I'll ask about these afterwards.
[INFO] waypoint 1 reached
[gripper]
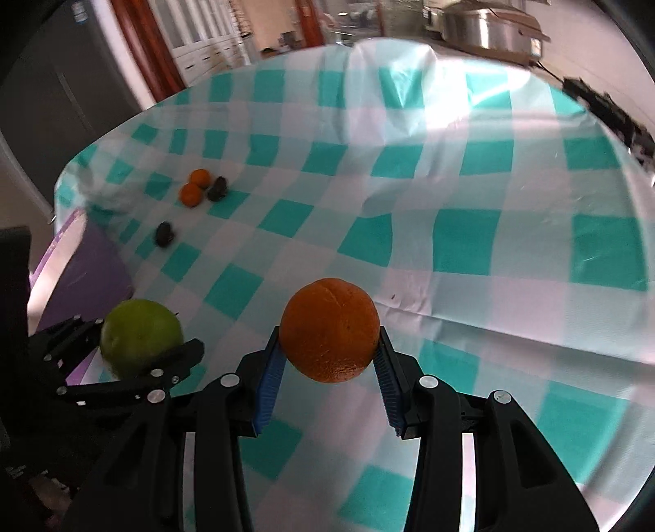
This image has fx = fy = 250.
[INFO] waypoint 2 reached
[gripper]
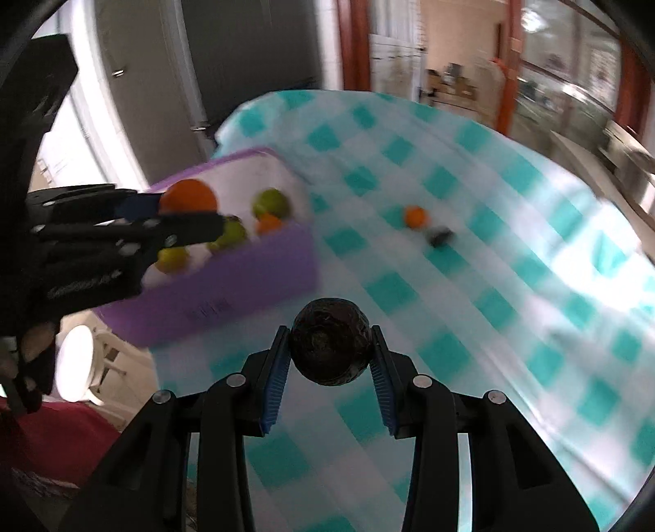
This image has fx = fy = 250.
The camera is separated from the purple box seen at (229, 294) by 0.272 m.
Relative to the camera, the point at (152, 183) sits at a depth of 0.908 m.
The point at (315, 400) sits 0.248 m from the camera.
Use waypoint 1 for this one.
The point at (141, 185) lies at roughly 0.396 m from the camera.
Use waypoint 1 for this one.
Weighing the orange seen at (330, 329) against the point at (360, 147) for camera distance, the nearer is the orange seen at (330, 329).
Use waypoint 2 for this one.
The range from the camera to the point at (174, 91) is 0.469 m.
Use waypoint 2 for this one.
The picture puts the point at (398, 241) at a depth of 0.387 m.
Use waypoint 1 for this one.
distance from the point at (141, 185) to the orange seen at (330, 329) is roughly 0.536 m
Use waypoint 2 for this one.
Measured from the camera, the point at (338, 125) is 0.441 m away.
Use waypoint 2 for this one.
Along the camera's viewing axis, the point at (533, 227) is 0.307 m out.
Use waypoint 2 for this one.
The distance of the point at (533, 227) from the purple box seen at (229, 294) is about 0.460 m.
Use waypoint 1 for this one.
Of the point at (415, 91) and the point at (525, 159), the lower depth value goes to the point at (525, 159).
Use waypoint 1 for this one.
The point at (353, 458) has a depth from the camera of 0.156 m.
